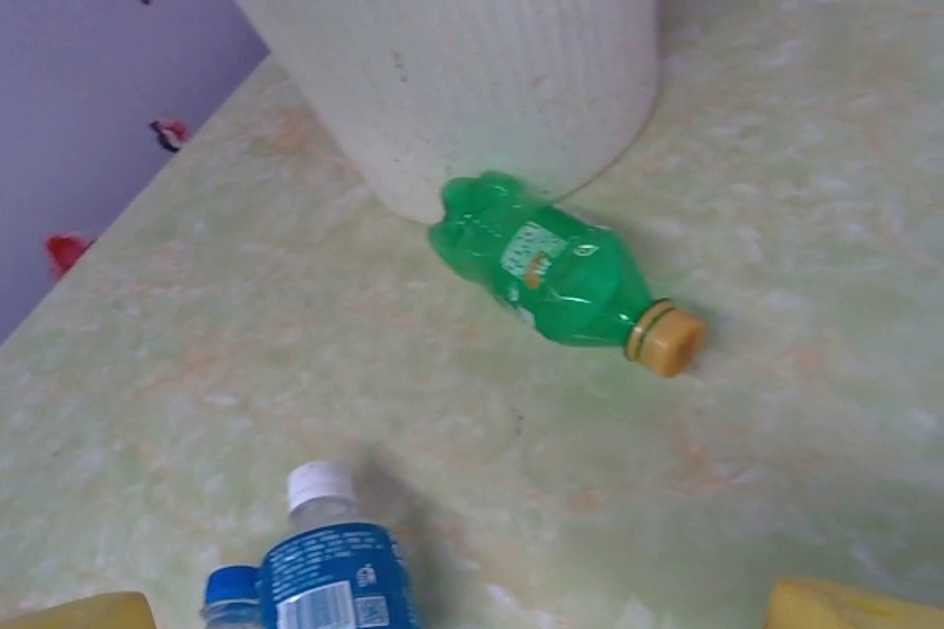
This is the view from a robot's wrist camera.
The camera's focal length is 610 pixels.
- If the robot picked up the white cap near x=319, y=479, would it need to carry it left or right to reach the green bottle?
- right
- To reach the green bottle, does the blue cap near x=231, y=584 need to go left or right, judging by the image?
- right
- one word, left or right: which side of the blue cap near x=231, y=584 is the yellow cap near x=667, y=338 on in the picture?
- right
